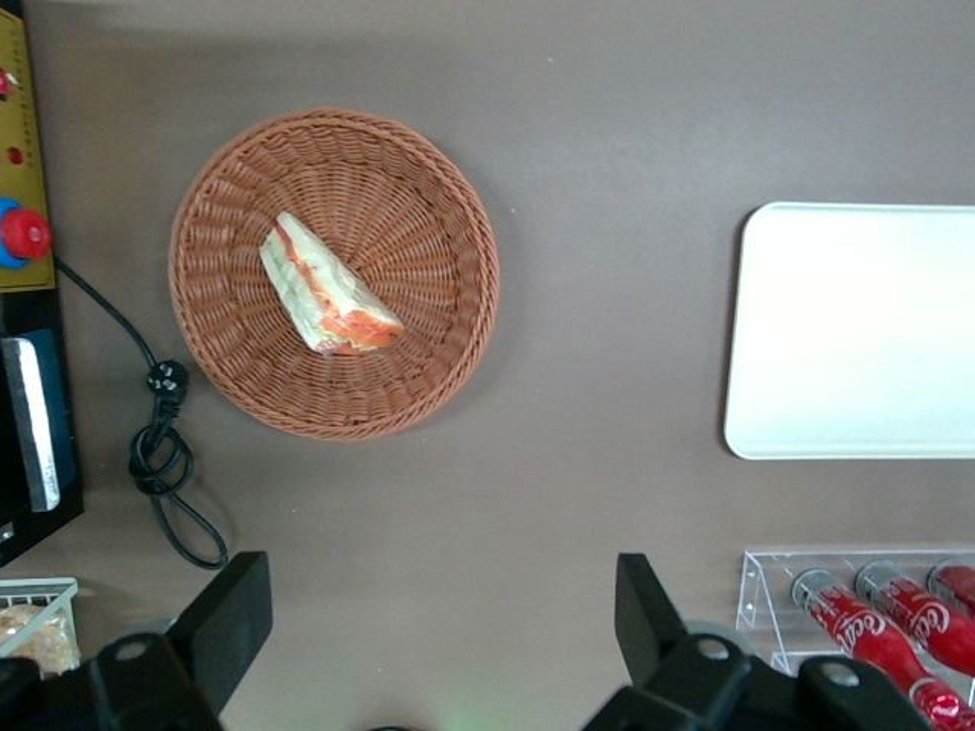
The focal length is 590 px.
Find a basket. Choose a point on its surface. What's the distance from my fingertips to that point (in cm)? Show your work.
Where the fingertips would meet: pixel (447, 562), depth ~ 16.3 cm
Basket: pixel (360, 178), depth ~ 54.9 cm
Ahead = object depth - fingertip depth = 54.9 - 16.3 = 38.6 cm
Right of the fingertips ~ -11.0 cm
Down from the fingertips ~ -23.3 cm
Straight-line distance = sqrt(ahead**2 + right**2 + down**2) = sqrt(38.6**2 + (-11.0)**2 + (-23.3)**2) = 46.4 cm
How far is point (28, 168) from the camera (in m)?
0.51
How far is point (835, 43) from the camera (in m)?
0.56
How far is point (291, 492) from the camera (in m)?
0.62
